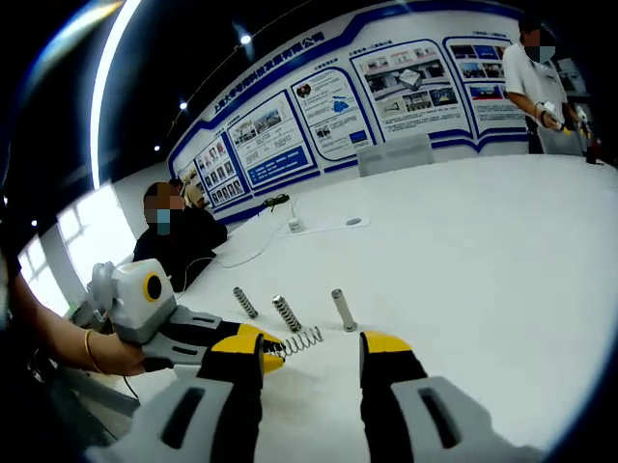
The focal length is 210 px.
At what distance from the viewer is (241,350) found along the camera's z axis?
7.8 cm

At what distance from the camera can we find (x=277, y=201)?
3.790 ft

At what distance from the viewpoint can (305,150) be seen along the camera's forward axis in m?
2.279

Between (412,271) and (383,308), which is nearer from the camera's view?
(383,308)

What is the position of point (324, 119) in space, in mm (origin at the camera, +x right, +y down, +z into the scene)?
(136, -1319, 1960)

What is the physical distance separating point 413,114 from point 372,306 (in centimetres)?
205.5

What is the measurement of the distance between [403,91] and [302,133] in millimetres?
1247

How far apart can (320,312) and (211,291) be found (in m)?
0.316

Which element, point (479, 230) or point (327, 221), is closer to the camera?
point (479, 230)

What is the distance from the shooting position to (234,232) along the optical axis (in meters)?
0.940

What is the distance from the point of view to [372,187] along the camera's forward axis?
772 millimetres

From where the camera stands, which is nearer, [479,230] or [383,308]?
[383,308]

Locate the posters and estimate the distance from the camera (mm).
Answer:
(333, 106), 1840 mm

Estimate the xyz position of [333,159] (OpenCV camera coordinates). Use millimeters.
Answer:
(241, -908, 2199)

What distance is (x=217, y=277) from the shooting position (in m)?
0.516

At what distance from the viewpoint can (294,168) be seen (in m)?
2.476

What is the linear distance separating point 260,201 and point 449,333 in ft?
10.165

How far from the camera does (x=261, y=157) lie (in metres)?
2.593
